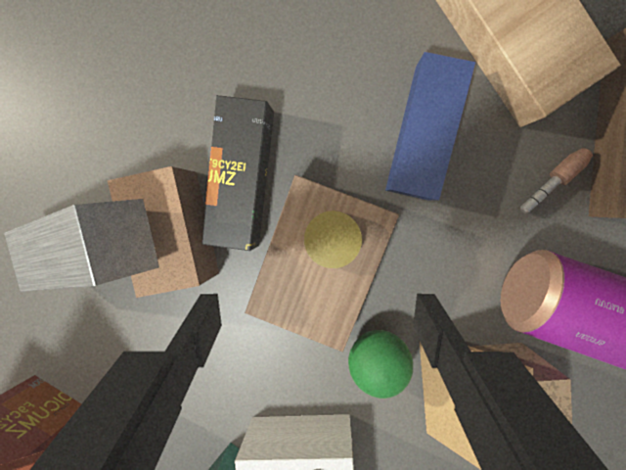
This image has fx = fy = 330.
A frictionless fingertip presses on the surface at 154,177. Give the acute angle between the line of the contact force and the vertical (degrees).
around 0 degrees
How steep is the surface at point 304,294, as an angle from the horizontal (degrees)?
around 0 degrees
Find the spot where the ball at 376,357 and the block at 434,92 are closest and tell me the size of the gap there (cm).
around 9cm
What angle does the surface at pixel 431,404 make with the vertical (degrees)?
around 34 degrees
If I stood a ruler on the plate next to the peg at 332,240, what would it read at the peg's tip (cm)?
around 1cm
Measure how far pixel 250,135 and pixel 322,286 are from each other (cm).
around 11cm
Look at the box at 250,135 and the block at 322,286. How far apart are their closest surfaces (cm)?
around 1cm
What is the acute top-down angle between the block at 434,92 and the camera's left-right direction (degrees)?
around 77 degrees
